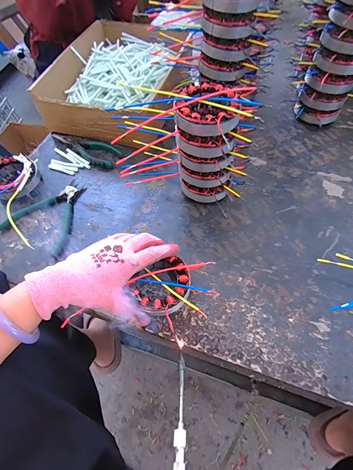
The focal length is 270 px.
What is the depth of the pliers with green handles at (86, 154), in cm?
54.4
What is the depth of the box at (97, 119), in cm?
60.5
